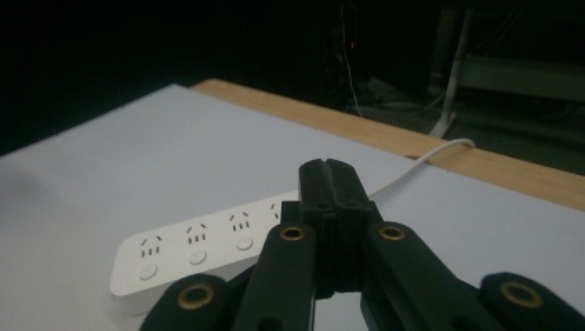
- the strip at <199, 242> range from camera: 27.9 cm
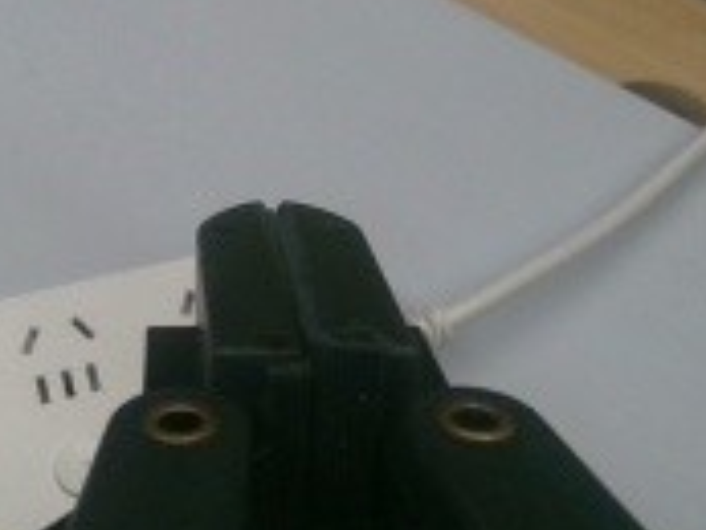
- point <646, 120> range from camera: 35.3 cm
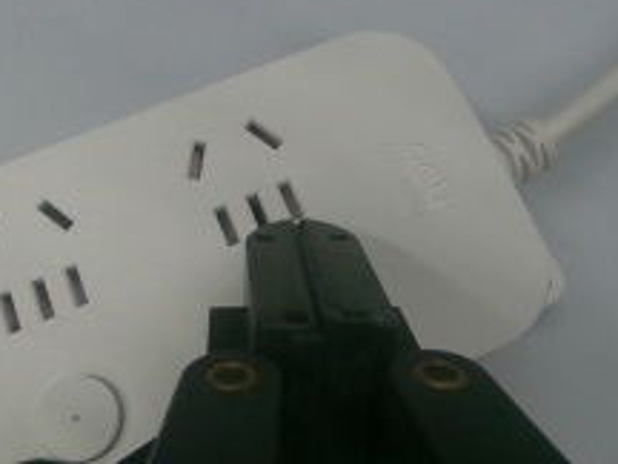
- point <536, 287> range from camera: 12.1 cm
